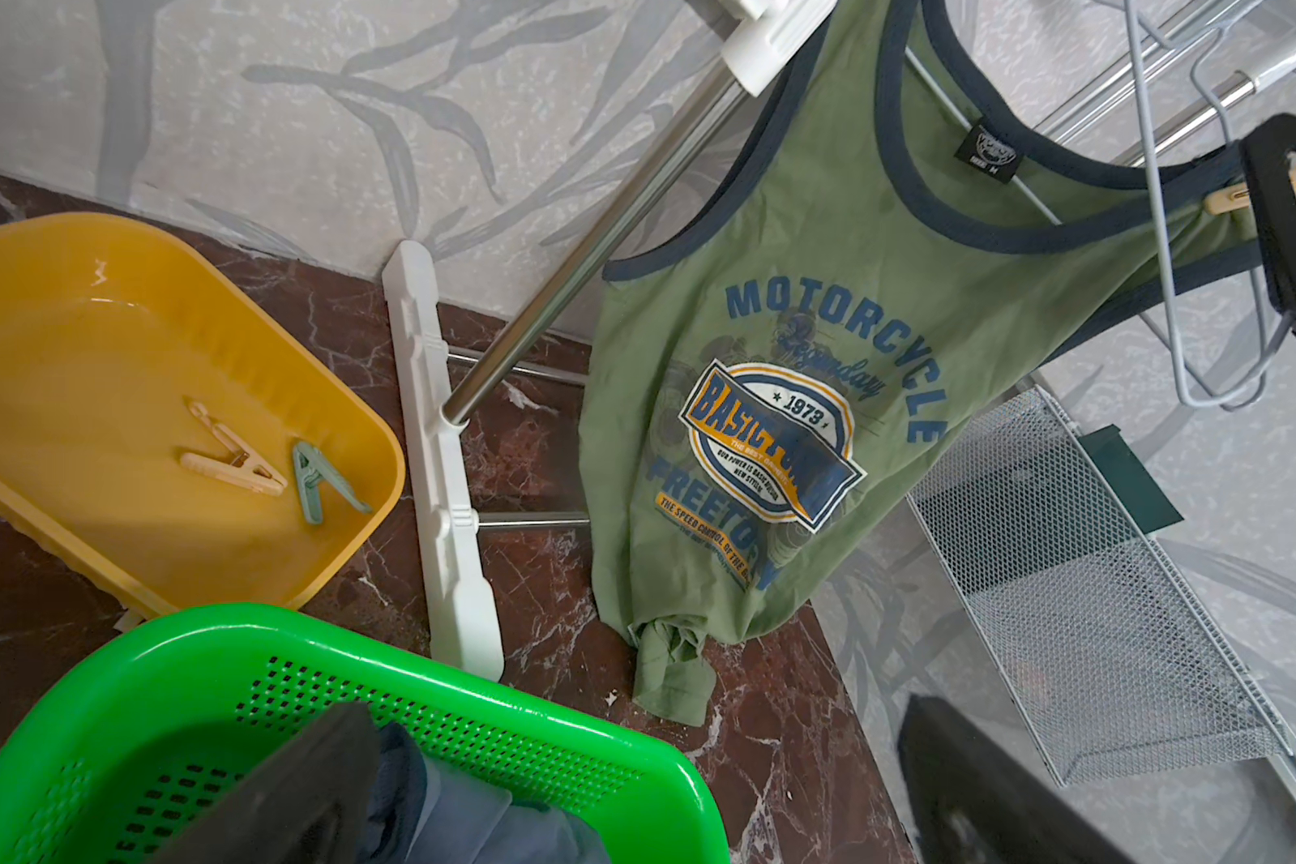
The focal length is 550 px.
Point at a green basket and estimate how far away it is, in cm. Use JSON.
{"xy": [177, 707], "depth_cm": 26.5}
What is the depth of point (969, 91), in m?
0.374
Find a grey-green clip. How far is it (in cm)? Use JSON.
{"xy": [312, 468], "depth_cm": 38.6}
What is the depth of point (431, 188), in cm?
50.4
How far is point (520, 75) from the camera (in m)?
0.450
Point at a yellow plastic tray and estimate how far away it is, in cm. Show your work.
Location: (48, 335)
Opposite edges: (20, 529), (213, 268)
Span in the image = sqrt((213 - 20)^2 + (529 - 268)^2) = 325 px
Actual span: about 17.8 cm
Distance from the camera = focal length * actual span / span in the image = 550 * 17.8 / 325 = 30.1 cm
